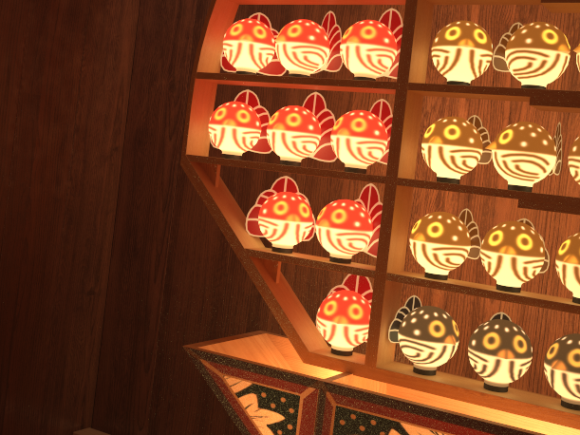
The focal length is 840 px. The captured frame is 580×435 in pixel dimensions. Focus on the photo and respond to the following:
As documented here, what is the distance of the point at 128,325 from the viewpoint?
315 cm

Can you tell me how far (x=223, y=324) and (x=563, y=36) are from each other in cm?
161

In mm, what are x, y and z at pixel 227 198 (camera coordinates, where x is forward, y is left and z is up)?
(2243, 166, 50)

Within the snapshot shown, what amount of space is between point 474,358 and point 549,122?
0.85 metres

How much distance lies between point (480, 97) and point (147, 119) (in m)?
1.57

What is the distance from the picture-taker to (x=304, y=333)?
2076 millimetres

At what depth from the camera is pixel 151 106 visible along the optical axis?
3107 millimetres

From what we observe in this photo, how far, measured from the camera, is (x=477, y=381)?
1.92 metres

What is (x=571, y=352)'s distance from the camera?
172cm

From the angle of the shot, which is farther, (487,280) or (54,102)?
(54,102)

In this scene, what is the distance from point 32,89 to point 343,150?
4.18ft

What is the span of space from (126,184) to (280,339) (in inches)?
44.3

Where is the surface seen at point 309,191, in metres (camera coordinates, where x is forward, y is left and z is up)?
(2.76, -0.07, 0.09)

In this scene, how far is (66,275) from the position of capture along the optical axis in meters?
3.02

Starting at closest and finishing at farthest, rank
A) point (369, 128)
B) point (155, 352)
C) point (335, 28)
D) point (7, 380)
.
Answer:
point (369, 128) → point (335, 28) → point (7, 380) → point (155, 352)

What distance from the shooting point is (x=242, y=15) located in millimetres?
2903

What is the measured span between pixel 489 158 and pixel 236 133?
648 mm

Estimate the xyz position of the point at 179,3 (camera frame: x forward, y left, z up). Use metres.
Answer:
(3.05, 0.40, 0.78)

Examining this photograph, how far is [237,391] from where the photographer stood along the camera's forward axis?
1989 millimetres

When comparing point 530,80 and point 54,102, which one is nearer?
point 530,80

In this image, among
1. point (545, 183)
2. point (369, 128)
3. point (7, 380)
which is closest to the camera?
point (369, 128)

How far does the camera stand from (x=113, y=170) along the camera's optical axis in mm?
3144

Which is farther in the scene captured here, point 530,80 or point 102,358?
point 102,358
